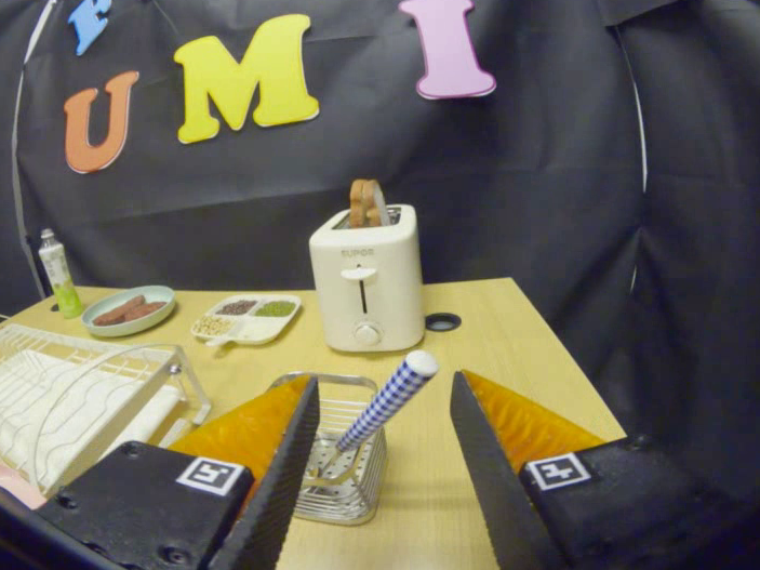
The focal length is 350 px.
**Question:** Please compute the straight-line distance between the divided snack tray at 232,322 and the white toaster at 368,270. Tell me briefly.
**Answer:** Close to 27.2 cm.

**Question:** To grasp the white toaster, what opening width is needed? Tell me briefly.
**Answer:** Approximately 11.9 cm.

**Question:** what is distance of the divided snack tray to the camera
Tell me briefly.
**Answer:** Approximately 48.7 cm.

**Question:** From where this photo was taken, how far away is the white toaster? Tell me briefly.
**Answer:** I'd say 36.2 cm.

